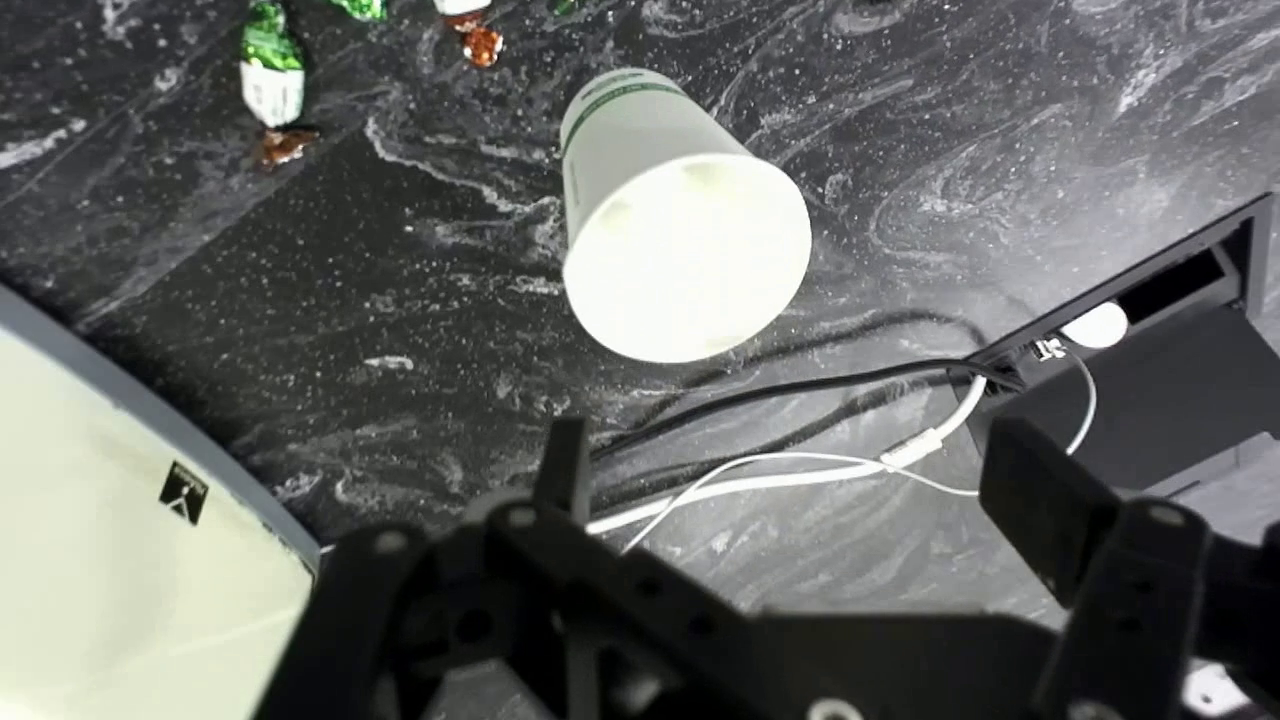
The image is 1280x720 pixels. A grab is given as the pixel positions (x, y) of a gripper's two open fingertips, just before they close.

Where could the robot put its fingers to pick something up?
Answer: [[552, 274], [783, 152]]

